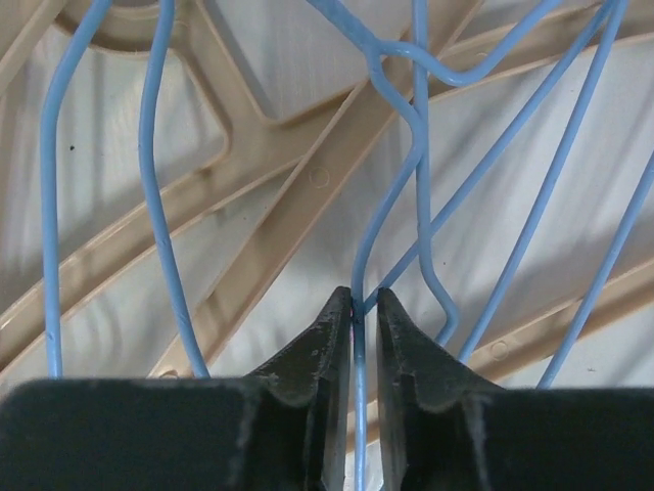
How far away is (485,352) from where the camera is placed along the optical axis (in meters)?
0.15

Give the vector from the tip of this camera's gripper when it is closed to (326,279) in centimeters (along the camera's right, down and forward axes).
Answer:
(-1.3, -0.5, 1.2)

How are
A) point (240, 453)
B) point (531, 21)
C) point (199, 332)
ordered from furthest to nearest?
point (199, 332), point (531, 21), point (240, 453)

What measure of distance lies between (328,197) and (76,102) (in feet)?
0.31

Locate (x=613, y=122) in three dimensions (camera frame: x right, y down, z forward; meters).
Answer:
(0.099, -0.043, 0.143)

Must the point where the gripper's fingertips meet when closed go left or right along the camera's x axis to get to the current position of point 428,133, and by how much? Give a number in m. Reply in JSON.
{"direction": "right", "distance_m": 0.022}

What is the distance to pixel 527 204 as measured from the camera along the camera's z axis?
0.490 ft

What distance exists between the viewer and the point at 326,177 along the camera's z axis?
144mm

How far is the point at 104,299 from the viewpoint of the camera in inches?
6.62

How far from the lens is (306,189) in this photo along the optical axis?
0.14m

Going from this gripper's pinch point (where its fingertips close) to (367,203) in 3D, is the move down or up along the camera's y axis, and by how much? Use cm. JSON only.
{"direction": "up", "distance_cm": 3.2}

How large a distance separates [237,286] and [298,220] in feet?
0.10

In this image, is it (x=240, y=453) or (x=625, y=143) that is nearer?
(x=240, y=453)

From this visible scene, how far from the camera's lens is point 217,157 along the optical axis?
0.507ft

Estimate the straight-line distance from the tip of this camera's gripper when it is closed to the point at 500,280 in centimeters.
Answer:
4.9

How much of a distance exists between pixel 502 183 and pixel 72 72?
0.496 ft

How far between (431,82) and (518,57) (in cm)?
3.0

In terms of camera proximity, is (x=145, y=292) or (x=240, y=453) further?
(x=145, y=292)

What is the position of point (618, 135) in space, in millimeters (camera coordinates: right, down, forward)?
(101, -38, 143)

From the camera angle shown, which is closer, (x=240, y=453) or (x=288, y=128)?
(x=240, y=453)

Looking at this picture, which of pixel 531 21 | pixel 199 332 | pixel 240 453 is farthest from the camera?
pixel 199 332

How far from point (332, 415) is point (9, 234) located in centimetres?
14.6

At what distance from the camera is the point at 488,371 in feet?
0.50

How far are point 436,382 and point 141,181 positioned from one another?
0.12 m

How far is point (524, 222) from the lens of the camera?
0.493ft

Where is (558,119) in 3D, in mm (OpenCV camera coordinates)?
(80, -44, 144)

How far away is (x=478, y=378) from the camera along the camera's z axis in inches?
2.92
